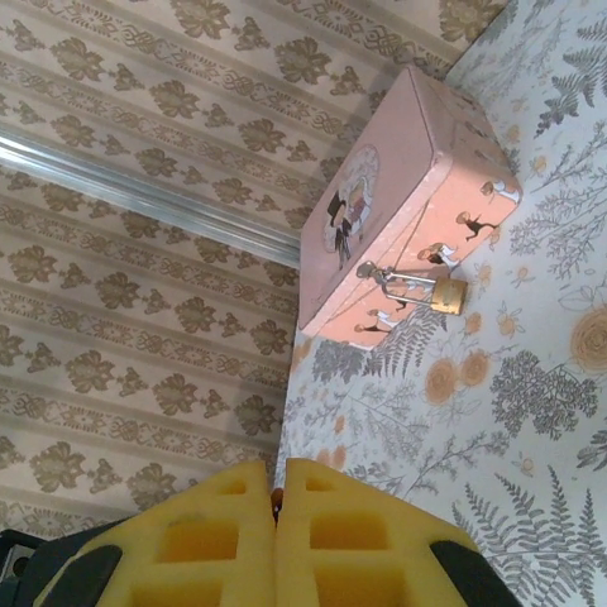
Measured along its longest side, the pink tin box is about 27 cm.
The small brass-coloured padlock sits 42 cm from the camera.
